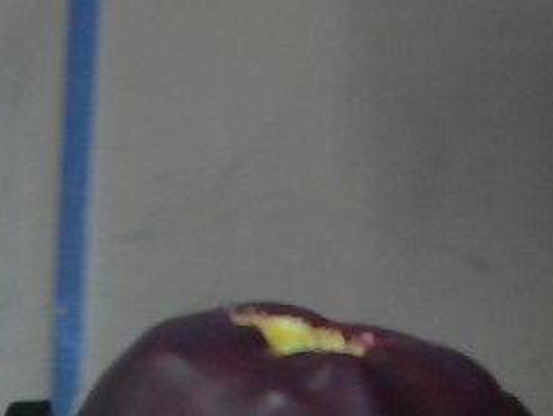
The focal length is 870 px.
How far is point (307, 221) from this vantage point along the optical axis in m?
0.281

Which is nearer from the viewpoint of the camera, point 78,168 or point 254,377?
point 254,377

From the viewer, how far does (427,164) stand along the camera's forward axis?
0.922ft

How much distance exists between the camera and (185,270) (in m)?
0.280

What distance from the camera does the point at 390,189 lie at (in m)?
0.281

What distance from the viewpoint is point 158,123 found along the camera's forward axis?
269 mm

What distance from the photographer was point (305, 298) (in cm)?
28.6

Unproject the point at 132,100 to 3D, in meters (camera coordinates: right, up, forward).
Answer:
(-0.044, 0.033, 0.267)

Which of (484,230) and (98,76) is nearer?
(98,76)

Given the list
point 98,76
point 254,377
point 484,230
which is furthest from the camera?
point 484,230

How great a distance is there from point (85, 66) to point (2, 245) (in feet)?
0.205

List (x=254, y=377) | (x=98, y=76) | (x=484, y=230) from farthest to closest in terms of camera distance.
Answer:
(x=484, y=230)
(x=98, y=76)
(x=254, y=377)

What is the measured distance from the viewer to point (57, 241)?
274mm

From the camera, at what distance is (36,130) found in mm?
266

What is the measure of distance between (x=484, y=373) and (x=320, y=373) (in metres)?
0.033

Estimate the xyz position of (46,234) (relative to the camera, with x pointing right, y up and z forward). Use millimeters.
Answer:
(-72, -9, 273)

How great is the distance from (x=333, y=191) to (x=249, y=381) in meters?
0.131

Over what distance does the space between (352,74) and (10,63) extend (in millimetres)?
106

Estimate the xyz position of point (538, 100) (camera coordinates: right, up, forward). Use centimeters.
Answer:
(8.2, 3.4, 28.0)

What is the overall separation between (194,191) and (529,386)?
12.6 cm

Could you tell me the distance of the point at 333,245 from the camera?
0.283 m

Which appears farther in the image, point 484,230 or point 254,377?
point 484,230

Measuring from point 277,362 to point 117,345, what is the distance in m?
0.135
